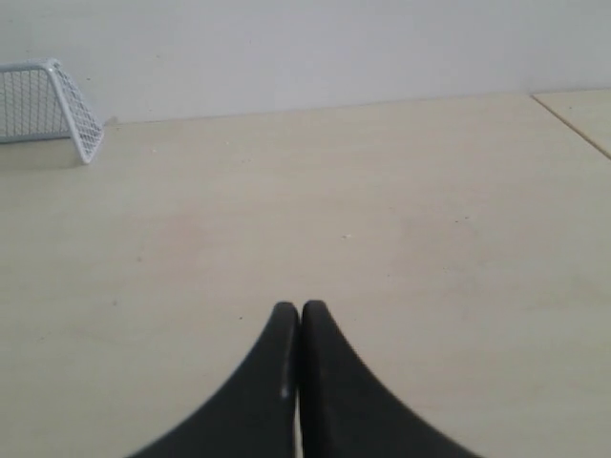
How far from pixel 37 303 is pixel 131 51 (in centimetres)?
36.2

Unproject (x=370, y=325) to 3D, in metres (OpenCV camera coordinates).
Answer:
(0.049, 0.085, 0.345)

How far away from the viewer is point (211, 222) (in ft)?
1.522

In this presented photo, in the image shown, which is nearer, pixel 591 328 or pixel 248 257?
pixel 591 328

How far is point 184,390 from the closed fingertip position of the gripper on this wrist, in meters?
0.224

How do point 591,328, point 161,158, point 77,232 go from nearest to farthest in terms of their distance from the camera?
point 591,328, point 77,232, point 161,158

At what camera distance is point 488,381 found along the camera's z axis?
30.3 centimetres

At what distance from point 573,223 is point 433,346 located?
202 mm

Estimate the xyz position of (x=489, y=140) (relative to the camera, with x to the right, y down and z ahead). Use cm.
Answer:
(22.3, -8.3, 57.0)

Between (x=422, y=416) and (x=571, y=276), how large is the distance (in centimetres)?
18.1

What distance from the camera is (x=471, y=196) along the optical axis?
475 millimetres

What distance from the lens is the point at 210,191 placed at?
512mm

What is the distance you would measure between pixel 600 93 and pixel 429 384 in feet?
1.848

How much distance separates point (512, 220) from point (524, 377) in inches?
6.81

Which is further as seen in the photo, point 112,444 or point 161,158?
point 161,158

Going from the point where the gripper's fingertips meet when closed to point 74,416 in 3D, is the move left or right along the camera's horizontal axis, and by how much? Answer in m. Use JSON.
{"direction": "left", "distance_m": 0.145}

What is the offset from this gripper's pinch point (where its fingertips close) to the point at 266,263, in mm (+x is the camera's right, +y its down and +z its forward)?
(-32, 15, 288)

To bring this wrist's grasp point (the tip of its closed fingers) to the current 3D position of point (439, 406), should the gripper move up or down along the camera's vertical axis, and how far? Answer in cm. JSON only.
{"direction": "down", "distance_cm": 8.9}

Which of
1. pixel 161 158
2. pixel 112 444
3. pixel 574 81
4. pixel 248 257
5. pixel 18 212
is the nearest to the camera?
pixel 112 444

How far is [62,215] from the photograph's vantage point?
0.491 m

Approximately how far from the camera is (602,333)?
0.328 metres

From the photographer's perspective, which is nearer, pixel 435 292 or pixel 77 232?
pixel 435 292

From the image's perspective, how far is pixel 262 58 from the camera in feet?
2.057

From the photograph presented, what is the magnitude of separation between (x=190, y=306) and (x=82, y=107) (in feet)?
1.121

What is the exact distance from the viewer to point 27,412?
0.305 meters

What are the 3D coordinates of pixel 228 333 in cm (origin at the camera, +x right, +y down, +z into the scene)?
(-5.6, 9.1, 34.8)

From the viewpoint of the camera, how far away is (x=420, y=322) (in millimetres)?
345
